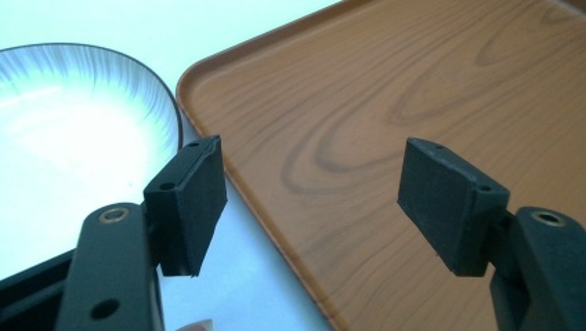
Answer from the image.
Camera distance of the spot at (x=375, y=202)? Answer in a sentence. Relative to the camera, the spot at (x=375, y=202) sits at a depth of 0.188 meters.
For this image, determine the depth of the spot at (x=379, y=199). Answer in a sentence. The z-distance from the camera to the spot at (x=379, y=199) is 0.189 meters.
What depth would a depth sensor at the camera report for the plate at (x=76, y=130)? Answer in a sentence. The z-distance from the camera to the plate at (x=76, y=130) is 0.198 meters.
Work out how far the spot at (x=326, y=266) is from the camera's viewpoint. Answer in a sentence. The depth of the spot at (x=326, y=266) is 0.167 meters.
Distance of the spot at (x=326, y=210) from the lens? Answer in a sentence. The spot at (x=326, y=210) is at a depth of 0.183 meters.
For the spot at (x=337, y=294) and the spot at (x=2, y=116), whose distance to the camera is larger? Answer in a sentence. Of the two, the spot at (x=337, y=294) and the spot at (x=2, y=116), the farther is the spot at (x=2, y=116).
Depth to the spot at (x=53, y=95), please. Answer in a sentence. Looking through the camera, the spot at (x=53, y=95) is about 0.207 meters away.
I need the actual distance from the spot at (x=379, y=199) to the plate at (x=76, y=130), not the on-screen one. Answer in a sentence. The distance separating the spot at (x=379, y=199) and the plate at (x=76, y=130) is roughly 0.204 meters.
